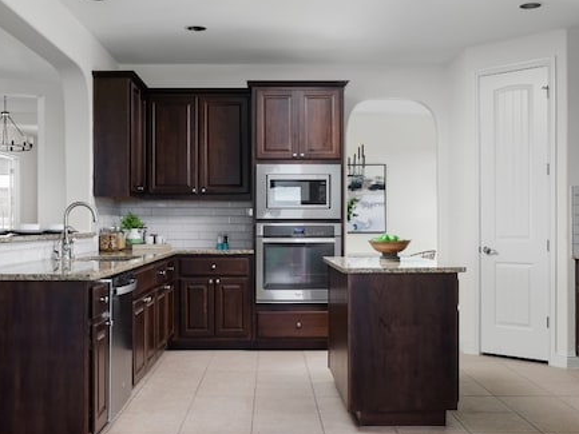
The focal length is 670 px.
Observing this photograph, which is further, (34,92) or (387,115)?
(387,115)

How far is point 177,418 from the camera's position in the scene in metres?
3.80

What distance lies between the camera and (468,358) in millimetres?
5595

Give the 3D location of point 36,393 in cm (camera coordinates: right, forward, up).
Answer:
(-119, 309, -83)

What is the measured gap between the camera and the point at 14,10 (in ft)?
12.4

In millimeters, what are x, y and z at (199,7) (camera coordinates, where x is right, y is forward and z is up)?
(-638, 4733, 1491)

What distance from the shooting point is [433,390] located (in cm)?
366

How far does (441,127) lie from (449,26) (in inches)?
52.9

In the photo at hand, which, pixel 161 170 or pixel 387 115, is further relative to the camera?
pixel 387 115

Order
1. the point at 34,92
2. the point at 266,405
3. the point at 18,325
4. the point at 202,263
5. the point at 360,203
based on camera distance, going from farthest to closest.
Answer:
the point at 360,203 > the point at 34,92 > the point at 202,263 > the point at 266,405 > the point at 18,325

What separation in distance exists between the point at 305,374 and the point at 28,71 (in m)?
4.31

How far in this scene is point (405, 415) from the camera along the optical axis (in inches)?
146

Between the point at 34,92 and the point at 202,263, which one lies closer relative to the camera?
the point at 202,263

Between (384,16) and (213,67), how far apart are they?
2.04 metres

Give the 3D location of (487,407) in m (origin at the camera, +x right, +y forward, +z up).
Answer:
(1.20, 4.06, -1.16)

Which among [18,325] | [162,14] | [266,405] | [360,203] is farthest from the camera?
[360,203]

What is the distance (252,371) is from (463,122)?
9.48ft

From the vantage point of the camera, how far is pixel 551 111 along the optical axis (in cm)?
535

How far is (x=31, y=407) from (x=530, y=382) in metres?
3.37

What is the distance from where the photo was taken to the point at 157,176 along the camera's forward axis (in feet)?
20.1

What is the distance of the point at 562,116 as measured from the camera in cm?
530

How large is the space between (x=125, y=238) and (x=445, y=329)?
314 centimetres

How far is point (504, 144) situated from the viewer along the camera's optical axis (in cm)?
565
